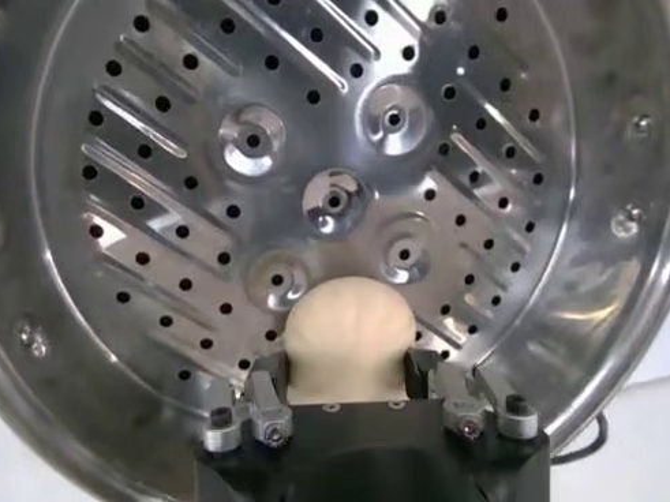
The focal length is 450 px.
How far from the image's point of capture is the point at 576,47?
21.8cm

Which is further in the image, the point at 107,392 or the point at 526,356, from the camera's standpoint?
the point at 526,356

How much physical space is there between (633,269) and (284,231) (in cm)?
16.9

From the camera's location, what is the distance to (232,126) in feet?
0.692

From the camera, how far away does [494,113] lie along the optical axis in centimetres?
23.4

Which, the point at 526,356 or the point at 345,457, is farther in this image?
the point at 526,356

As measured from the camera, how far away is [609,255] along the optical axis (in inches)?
9.00

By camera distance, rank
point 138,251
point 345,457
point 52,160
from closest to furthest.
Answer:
point 345,457
point 52,160
point 138,251

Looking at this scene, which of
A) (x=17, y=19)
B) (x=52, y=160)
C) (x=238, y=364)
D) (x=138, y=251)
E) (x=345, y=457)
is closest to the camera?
(x=345, y=457)

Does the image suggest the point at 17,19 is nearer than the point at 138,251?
Yes

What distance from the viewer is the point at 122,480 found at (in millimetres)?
177

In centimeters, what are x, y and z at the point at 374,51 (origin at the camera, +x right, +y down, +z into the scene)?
(1.8, -9.4, 21.3)

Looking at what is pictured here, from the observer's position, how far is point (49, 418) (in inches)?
6.57

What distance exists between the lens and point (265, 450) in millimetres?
140

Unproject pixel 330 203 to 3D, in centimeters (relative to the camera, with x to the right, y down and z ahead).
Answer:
(-0.2, -2.4, 23.2)

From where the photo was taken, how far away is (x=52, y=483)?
0.404m

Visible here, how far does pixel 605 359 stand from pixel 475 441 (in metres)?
0.108

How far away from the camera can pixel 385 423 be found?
0.499 ft

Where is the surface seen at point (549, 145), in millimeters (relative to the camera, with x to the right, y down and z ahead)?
(115, -57, 244)

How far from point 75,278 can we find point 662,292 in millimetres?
270

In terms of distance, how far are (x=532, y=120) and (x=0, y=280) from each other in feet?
0.836

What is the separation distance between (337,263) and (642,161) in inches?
5.97

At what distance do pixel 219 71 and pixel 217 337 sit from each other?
13.4 cm
